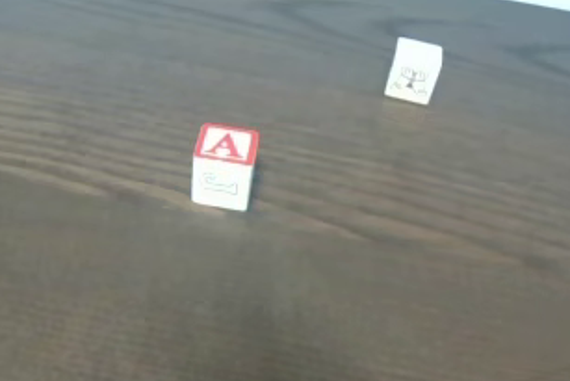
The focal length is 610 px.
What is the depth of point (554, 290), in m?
0.308
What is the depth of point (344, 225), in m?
0.320
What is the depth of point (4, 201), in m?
0.300
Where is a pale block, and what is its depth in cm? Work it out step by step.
Pixel: (418, 58)
Opposite edges: (393, 65), (438, 77)
Size in the image = sqrt((438 - 393)**2 + (77 - 65)**2) = 47 px
Physical size ~ 3.0 cm
Depth = focal length * physical size / size in the image = 610 * 3.0 / 47 = 38.9 cm
